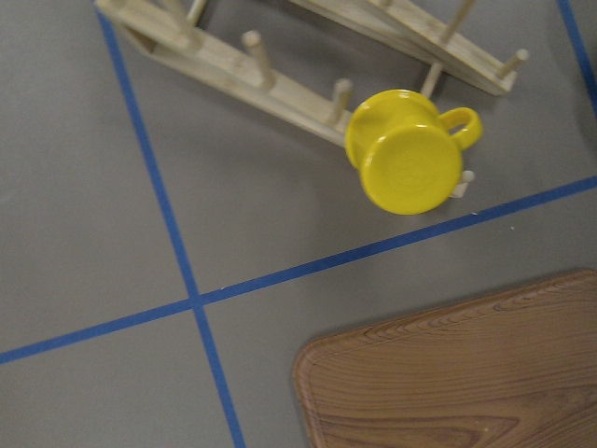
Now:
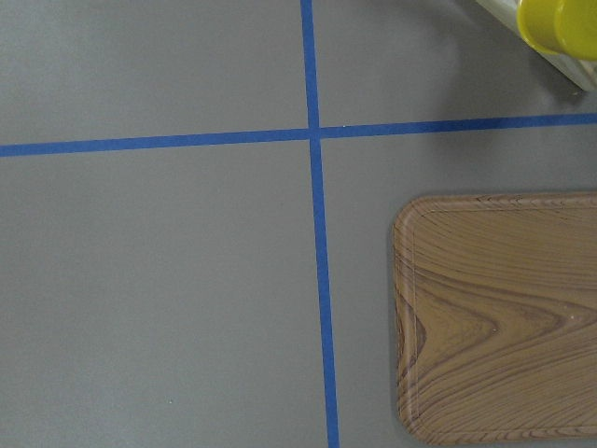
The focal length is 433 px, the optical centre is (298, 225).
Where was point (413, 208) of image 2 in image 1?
[304, 358]
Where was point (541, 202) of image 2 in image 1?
[428, 322]
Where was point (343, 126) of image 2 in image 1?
[221, 289]
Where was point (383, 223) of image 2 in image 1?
[282, 373]
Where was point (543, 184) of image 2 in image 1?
[430, 298]
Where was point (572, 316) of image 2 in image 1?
[486, 429]
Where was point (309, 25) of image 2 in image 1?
[165, 201]
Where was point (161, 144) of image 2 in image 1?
[56, 347]
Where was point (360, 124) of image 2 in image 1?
[237, 283]
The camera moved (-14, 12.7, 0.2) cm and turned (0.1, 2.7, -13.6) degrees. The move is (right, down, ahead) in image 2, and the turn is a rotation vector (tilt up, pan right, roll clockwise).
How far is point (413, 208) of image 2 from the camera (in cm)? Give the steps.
Match in image 1: (304, 358)
Lens distortion: small
Without the rotation = (304, 358) rotated by (-0.1, -2.7, 13.6) degrees = (252, 354)
Shift in x = 252 - 413 = -161 px
Pixels from centre = 252 - 298 = -46 px
Depth = (focal length * move right - pixels from centre * move ahead) / shift = (433 * (-14) - (-46) * 0.2) / (-161) = (-6062 - (-9.2)) / (-161) = -6052.8 / (-161) = 37.6 cm
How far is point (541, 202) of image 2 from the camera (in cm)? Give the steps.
Match in image 1: (428, 322)
Lens distortion: small
Without the rotation = (428, 322) rotated by (-0.1, -2.7, 13.6) degrees = (380, 347)
Shift in x = 380 - 541 = -161 px
Pixels from centre = 380 - 298 = 82 px
Depth = (focal length * move right - pixels from centre * move ahead) / shift = (433 * (-14) - 82 * 0.2) / (-161) = (-6062 - 16.4) / (-161) = -6078.4 / (-161) = 37.8 cm
